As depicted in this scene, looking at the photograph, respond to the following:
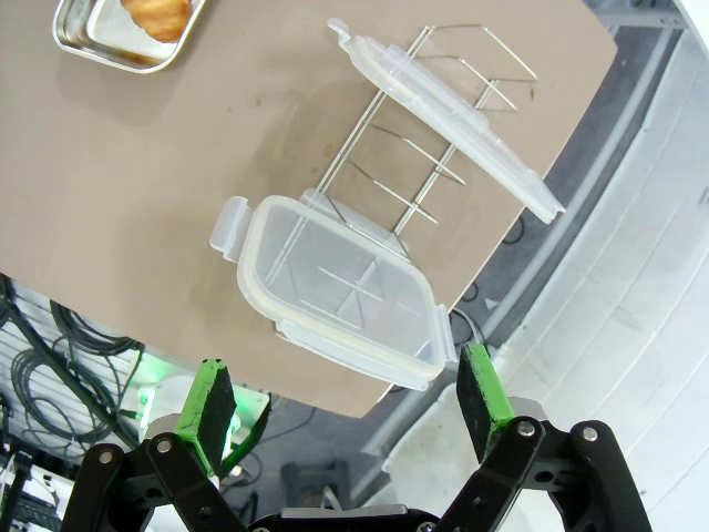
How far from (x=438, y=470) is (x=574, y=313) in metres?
0.859

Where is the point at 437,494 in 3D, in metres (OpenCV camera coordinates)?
(0.326, 0.931, 1.495)

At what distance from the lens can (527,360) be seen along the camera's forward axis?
5.161ft

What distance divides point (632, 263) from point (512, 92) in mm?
1273

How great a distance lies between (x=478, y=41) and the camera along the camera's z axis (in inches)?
13.54

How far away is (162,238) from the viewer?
0.368 m

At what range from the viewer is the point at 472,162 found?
399mm

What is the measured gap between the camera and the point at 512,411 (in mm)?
99

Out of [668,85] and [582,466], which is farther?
[668,85]

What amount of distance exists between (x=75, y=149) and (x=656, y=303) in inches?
62.20

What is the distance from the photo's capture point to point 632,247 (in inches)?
51.21

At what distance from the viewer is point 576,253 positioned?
1532 millimetres

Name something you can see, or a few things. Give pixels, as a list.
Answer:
- clear lid (345,290)

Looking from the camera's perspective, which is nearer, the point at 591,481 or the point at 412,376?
the point at 591,481

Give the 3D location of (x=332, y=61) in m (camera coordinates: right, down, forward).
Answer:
(-0.024, -0.192, 0.332)

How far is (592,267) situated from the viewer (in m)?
1.442

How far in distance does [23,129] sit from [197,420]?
0.403m

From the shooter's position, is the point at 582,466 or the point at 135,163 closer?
the point at 582,466
